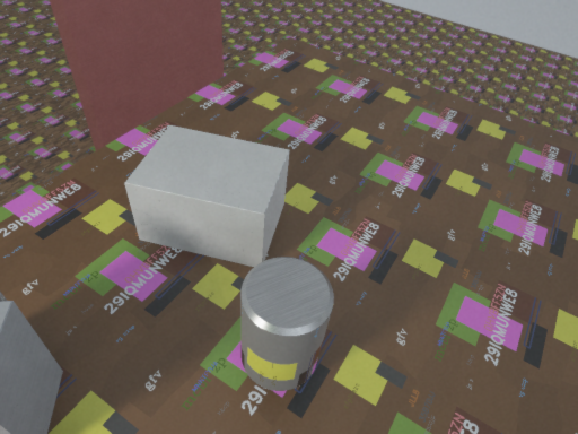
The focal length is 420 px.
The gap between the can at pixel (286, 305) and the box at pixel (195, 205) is 6.7 centimetres.
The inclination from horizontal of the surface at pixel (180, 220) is 90 deg.
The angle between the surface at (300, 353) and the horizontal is 90 deg.
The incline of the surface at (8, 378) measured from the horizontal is 90 deg.
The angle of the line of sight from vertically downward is 44 deg.
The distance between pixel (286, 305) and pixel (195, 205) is 16.3 centimetres.
